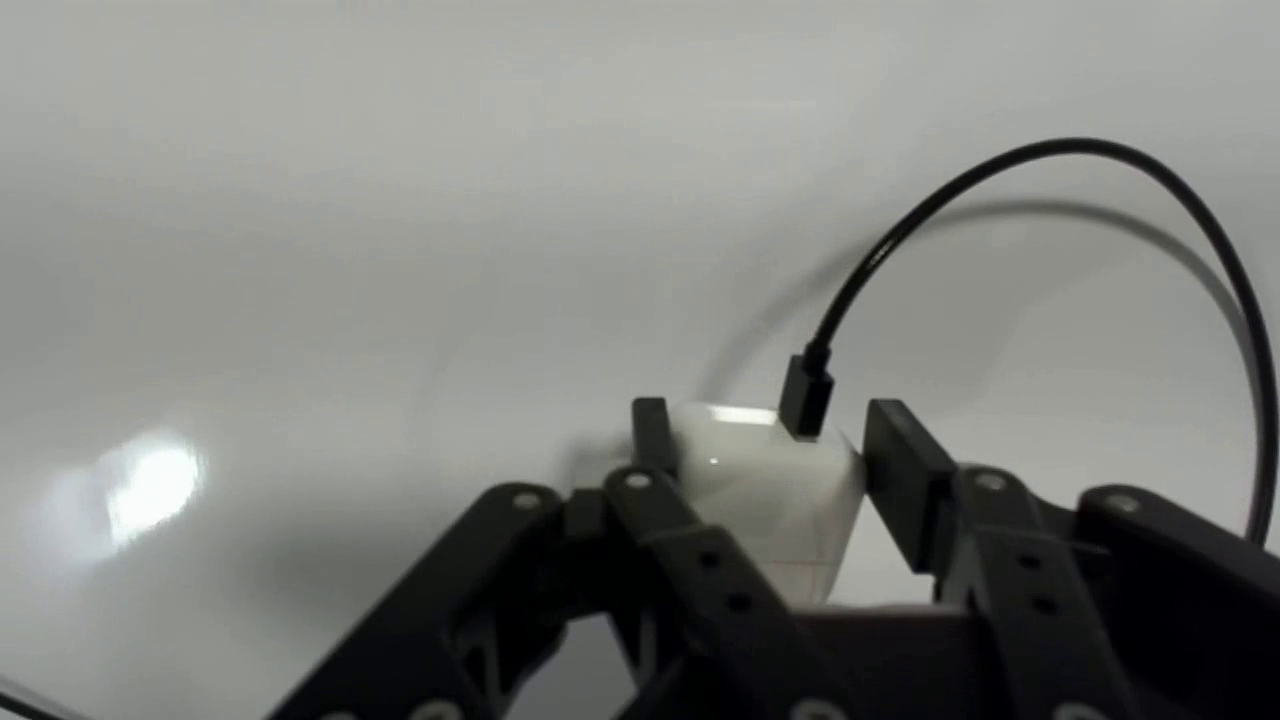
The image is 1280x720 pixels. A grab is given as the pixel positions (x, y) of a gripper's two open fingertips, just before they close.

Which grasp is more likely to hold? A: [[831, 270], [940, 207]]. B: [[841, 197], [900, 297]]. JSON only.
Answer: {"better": "B", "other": "slips"}

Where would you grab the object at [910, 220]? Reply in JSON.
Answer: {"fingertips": [[871, 194], [917, 271]]}

